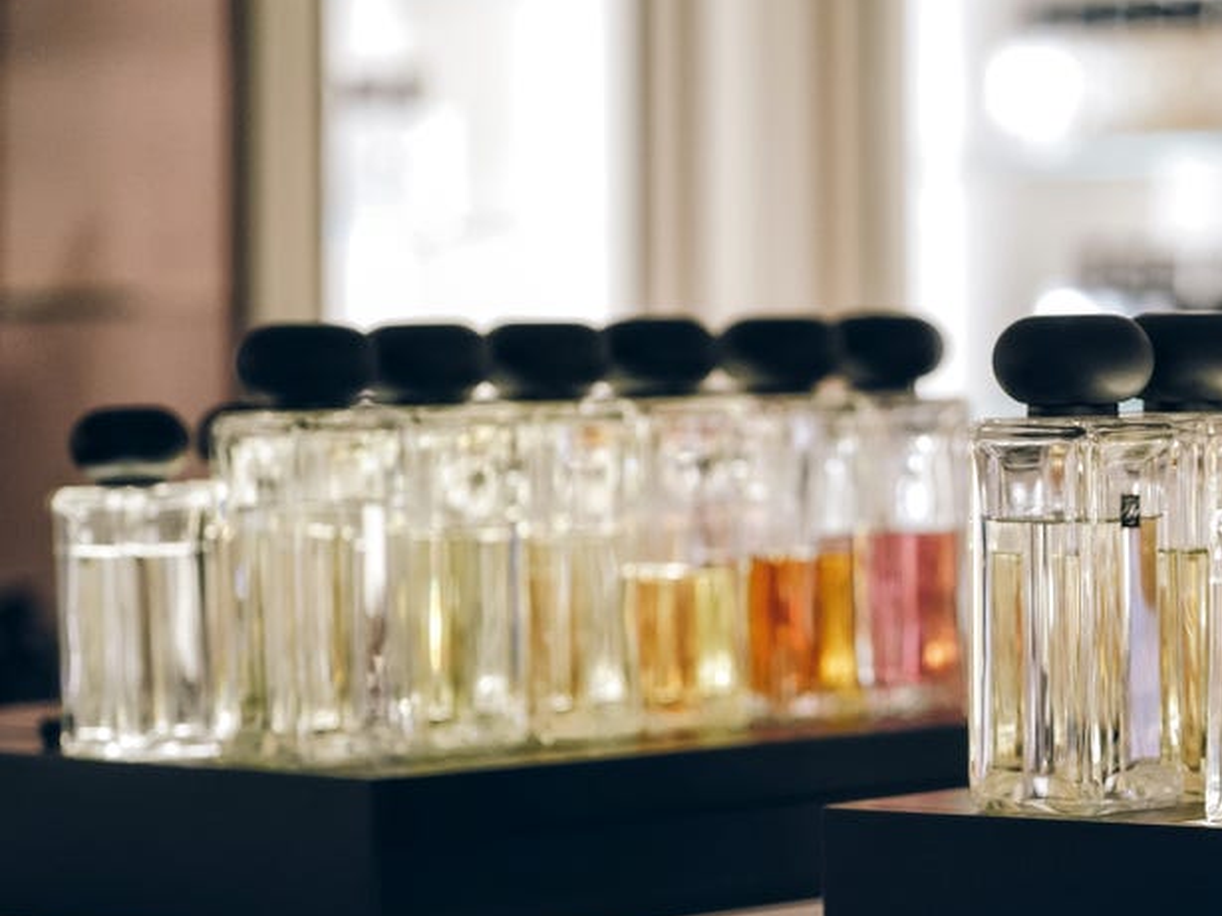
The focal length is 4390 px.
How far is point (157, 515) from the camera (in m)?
1.743
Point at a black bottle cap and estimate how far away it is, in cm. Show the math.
Position in the image: (1073, 362)
Edges: (994, 364), (1155, 362)
Span in the image = sqrt((1155 - 994)^2 + (364 - 362)^2) = 161 px
Actual span ≈ 5.4 cm
Distance from the camera = focal length * actual span / span in the image = 4390 * 5.4 / 161 = 147.2 cm
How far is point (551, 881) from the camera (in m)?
1.710
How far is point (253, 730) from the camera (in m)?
1.721
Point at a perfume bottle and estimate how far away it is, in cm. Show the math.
Position in the image: (1068, 577)
Edges: (1068, 811), (1071, 314)
Span in the image = sqrt((1071 - 1068)^2 + (811 - 314)^2) = 497 px
Actual span ≈ 16.6 cm
Distance from the camera = focal length * actual span / span in the image = 4390 * 16.6 / 497 = 146.6 cm
